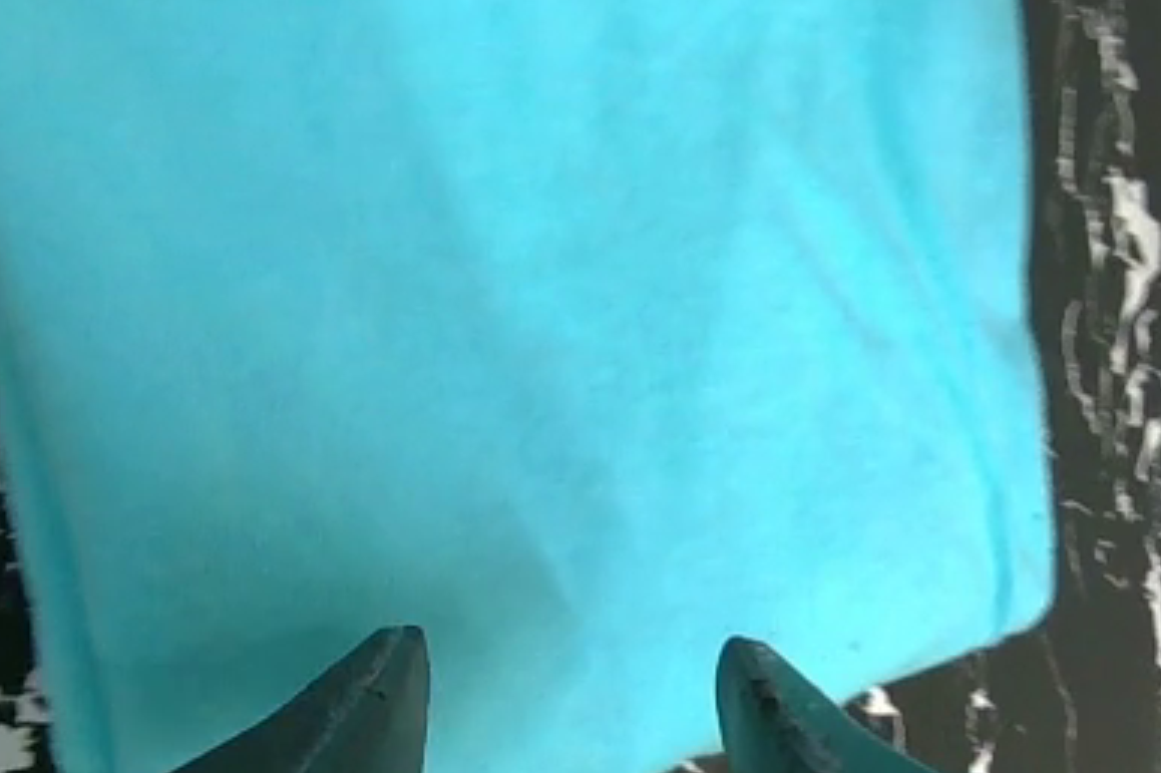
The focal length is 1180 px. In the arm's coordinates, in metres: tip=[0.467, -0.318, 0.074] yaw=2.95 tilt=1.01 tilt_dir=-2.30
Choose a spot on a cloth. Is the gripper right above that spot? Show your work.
Cloth: at (485, 197)
Spot straight below the gripper: (426, 640)
Error right in the image ≈ 0.009 m
Error up in the image ≈ 0.067 m
Image right, in the arm's axes = (cos(yaw), sin(yaw)) = (cos(2.95), sin(2.95)) = (-0.982, 0.190)
Image up, in the arm's axes = (-sin(yaw), cos(yaw)) = (-0.190, -0.982)
Move = error right * image right + error up * image up = 0.009 * (-0.982, 0.190) + 0.067 * (-0.190, -0.982) = (-0.022, -0.064) m
Target = tip + move = (0.467, -0.318) + (-0.022, -0.064) = (0.445, -0.382) m
Distance to move = sqrt((-0.022)^2 + (-0.064)^2) = 0.068 m
Lined up (within 0.02 m)? 0.068 >= 0.02, so no
